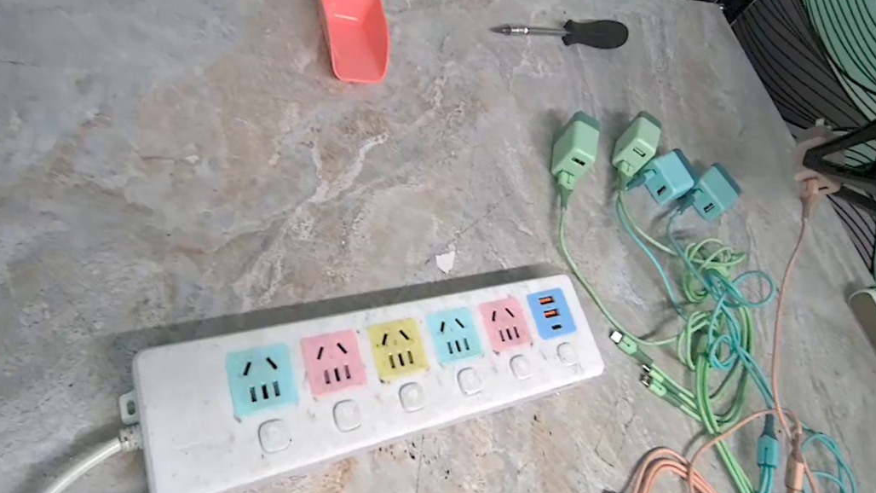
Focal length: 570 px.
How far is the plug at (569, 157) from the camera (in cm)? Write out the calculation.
Real span: about 6.0 cm
Edges: (554, 178), (596, 121)
Span in pixels = sqrt((596 - 554)^2 + (178 - 121)^2) = 71 px
Distance = focal length * real span / span in pixels = 570 * 6.0 / 71 = 48.2 cm
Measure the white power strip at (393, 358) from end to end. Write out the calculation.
Real span: about 29.6 cm
Edges: (141, 435), (579, 302)
Span in pixels = sqrt((579 - 141)^2 + (435 - 302)^2) = 458 px
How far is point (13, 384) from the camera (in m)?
0.30
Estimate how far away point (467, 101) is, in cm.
52.3
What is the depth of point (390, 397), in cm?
34.8
